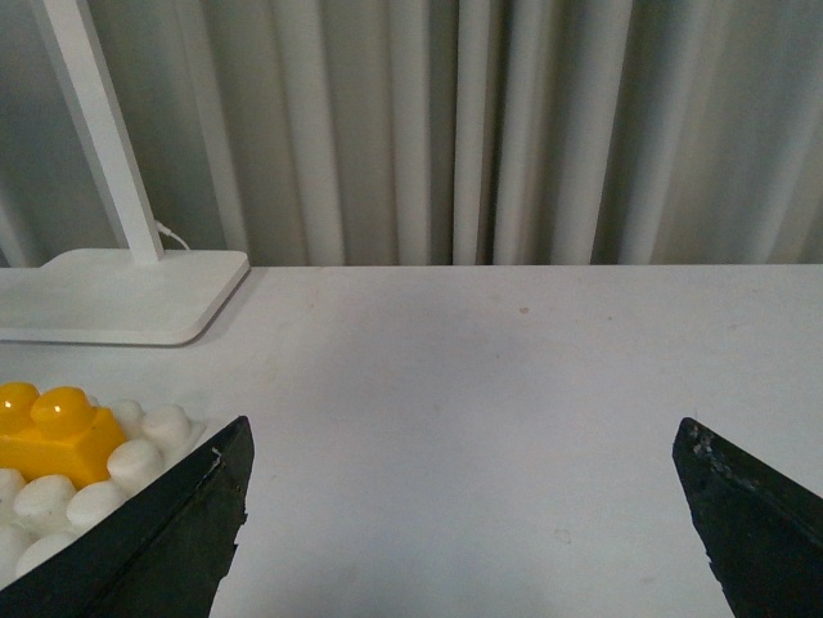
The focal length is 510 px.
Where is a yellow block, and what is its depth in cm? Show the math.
Pixel: (53, 431)
Edge pixels: (57, 473), (65, 386)
Apparent size = √((65 - 57)² + (473 - 386)²) = 87 px
Actual size ≈ 4.7 cm
Depth = focal length · actual size / apparent size = 510 · 4.7 / 87 = 27.6 cm
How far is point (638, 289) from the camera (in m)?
0.514
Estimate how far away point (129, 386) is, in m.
0.388
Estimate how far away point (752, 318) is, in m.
0.465
